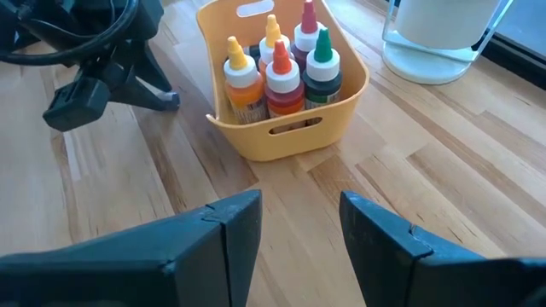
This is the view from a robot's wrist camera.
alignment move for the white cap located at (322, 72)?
right: 2.6 cm; up: 4.0 cm
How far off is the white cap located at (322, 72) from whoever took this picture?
22.5 cm
